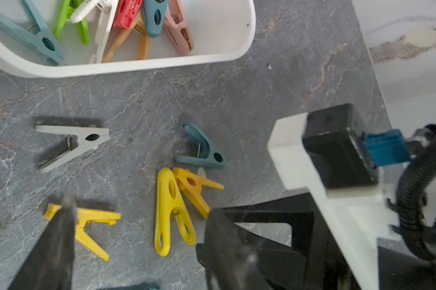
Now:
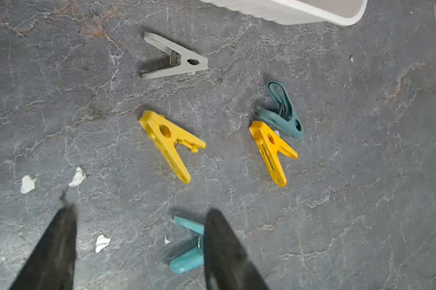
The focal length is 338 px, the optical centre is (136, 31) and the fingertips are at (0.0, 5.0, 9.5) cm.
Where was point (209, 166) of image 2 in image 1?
[132, 230]
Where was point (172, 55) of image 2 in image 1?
[69, 138]
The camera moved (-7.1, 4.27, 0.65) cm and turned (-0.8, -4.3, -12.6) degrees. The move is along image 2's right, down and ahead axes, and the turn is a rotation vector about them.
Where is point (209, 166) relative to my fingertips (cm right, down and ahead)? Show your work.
In image 1: (132, 230)
Lens distortion: small
Corrected for the turn = (132, 230) rotated by (0.8, 4.3, 12.6) degrees = (115, 220)
Disparity in x = 115 - 209 = -94 px
Pixels from centre = 115 - 136 = -21 px
Depth = (focal length * move right - pixels from centre * move ahead) / disparity = (338 * (-7.1) - (-21) * 0.65) / (-94) = (-2399.8 - (-13.65)) / (-94) = -2386.15 / (-94) = 25.4 cm
Right of the camera ~ 5.5 cm
Down from the camera ~ 9.5 cm
From the fingertips = (right, down, depth) - fingertips = (5.5, 9.5, 25.4) - (0.0, 5.0, 9.5) = (5.5, 4.5, 15.9) cm
Would closing now pinch that exact spot? no
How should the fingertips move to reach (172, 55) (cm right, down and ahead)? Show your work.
In image 1: (69, 138)
Lens distortion: small
Corrected for the turn = (69, 138) rotated by (0.8, 4.3, 12.6) degrees = (74, 117)
Disparity in x = 74 - 172 = -98 px
Pixels from centre = 74 - 136 = -62 px
Depth = (focal length * move right - pixels from centre * move ahead) / disparity = (338 * (-7.1) - (-62) * 0.65) / (-98) = (-2399.8 - (-40.3)) / (-98) = -2359.5 / (-98) = 24.1 cm
Right of the camera = (x - centre x) * depth / focal length = (172 - 136) * 24.1 / 338 = 2.6 cm
Down from the camera = (y - centre y) * depth / focal length = (55 - 31) * 24.1 / 338 = 1.7 cm
From the fingertips = (right, down, depth) - fingertips = (2.6, 1.7, 24.1) - (0.0, 5.0, 9.5) = (2.6, -3.3, 14.6) cm
Would closing now pinch that exact spot? no
